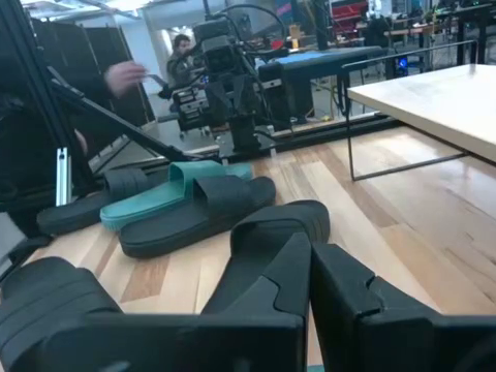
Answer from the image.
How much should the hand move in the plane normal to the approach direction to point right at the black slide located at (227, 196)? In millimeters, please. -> Shift 79 mm left and 122 mm down.
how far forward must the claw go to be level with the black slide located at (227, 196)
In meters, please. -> Roughly 0.337 m.
